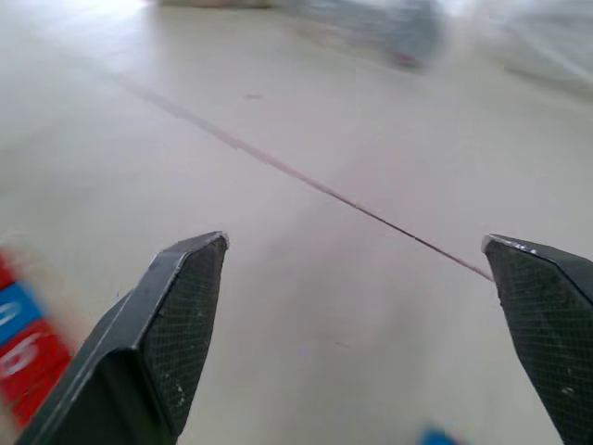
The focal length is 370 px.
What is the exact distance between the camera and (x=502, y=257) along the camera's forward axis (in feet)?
0.303

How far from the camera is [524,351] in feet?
0.269

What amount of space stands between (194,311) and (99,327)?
0.064 ft

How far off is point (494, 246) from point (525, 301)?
0.019m

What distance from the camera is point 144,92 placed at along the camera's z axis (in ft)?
1.067

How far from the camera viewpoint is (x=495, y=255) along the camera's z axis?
9.6 centimetres

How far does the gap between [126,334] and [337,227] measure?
162 millimetres

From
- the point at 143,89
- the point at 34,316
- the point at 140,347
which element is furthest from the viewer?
the point at 143,89

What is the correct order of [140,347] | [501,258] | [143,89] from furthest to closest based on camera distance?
[143,89], [501,258], [140,347]

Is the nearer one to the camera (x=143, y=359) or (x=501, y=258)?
(x=143, y=359)

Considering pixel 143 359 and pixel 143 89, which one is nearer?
pixel 143 359

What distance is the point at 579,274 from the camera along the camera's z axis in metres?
0.069

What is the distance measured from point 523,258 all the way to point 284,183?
169 mm

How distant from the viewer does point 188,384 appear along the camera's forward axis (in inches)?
2.84

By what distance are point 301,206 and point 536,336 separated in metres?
0.157

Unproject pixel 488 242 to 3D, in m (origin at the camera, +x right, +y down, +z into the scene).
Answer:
(0.054, 0.006, 0.099)

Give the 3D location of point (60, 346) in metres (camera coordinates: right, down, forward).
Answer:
(-0.110, 0.059, 0.172)

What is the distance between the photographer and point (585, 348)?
2.52 inches

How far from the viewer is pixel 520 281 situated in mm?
84

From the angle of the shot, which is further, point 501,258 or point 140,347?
point 501,258

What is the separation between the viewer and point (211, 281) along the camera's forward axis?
8.9 centimetres

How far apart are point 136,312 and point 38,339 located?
15.5 cm

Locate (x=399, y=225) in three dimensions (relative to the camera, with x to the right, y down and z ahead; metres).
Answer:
(0.062, 0.002, 0.210)
